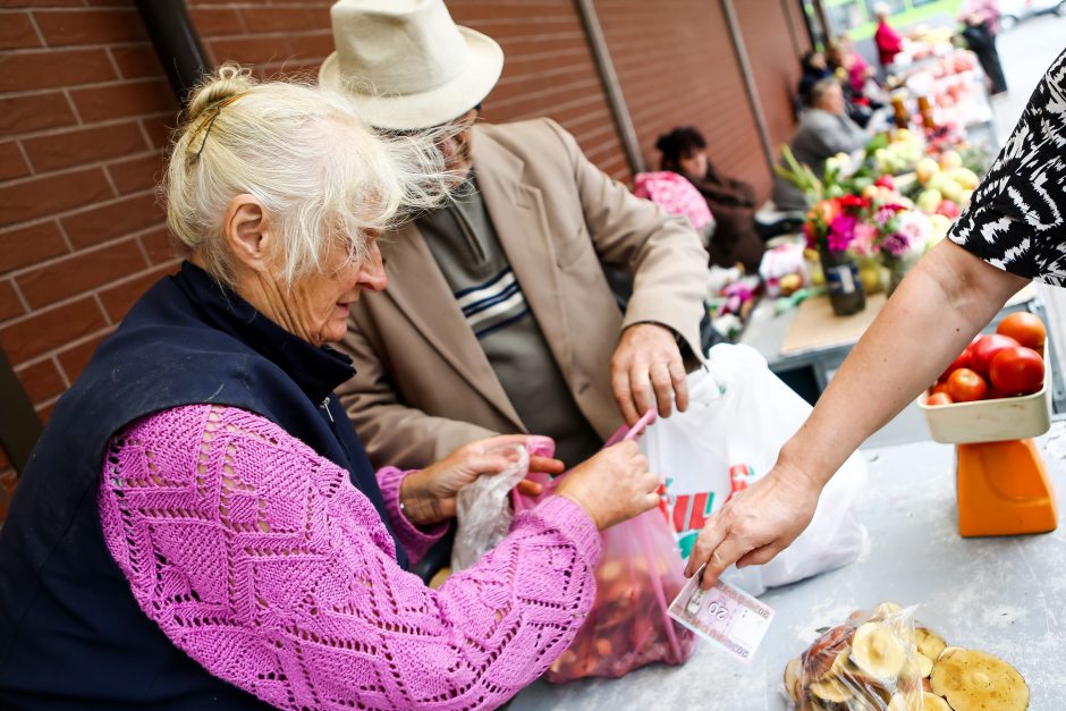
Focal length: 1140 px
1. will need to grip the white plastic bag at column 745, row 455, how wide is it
0.25 m
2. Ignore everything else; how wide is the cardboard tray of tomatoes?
0.17 m
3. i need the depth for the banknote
1.43 m
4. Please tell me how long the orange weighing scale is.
0.18 m
